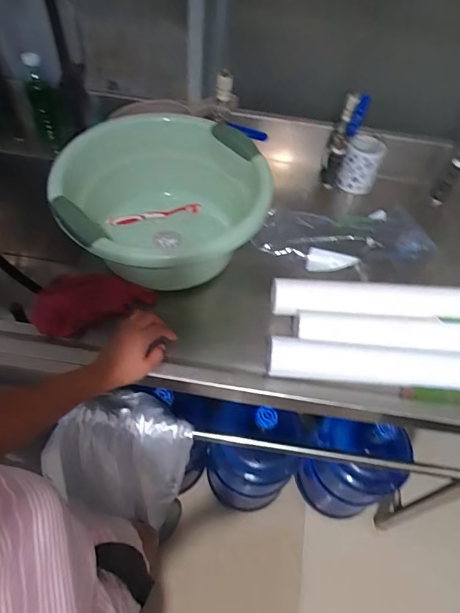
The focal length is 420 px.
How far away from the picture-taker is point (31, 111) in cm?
100.5

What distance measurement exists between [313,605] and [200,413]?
0.714m

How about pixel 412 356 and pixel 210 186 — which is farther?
pixel 210 186

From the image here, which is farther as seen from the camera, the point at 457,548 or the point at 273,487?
the point at 457,548

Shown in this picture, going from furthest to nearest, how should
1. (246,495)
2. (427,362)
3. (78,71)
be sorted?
(246,495) > (78,71) > (427,362)

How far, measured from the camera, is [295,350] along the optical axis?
0.642 m

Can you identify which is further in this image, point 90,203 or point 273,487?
point 273,487

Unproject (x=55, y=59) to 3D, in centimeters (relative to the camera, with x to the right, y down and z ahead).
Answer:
(-37.3, -52.8, 89.5)

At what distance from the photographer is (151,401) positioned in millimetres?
948

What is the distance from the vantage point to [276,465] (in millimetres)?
1066

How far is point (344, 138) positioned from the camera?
0.847 metres

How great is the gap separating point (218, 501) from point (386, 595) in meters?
0.582

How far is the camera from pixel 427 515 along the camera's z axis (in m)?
1.370

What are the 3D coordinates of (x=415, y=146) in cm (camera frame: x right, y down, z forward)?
(39.8, -34.5, 89.9)

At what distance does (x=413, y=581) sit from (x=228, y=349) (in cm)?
113.1

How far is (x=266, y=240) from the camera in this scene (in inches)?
32.29

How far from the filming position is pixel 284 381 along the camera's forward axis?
0.646 metres

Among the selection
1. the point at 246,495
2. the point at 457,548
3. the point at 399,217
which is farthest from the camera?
the point at 457,548

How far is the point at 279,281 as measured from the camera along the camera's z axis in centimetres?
71.5

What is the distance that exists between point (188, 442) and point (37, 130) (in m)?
0.833

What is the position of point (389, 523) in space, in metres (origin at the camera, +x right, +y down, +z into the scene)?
(0.480, 0.656, 1.263)

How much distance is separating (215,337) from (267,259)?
19.5 centimetres

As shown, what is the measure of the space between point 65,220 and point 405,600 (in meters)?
1.434
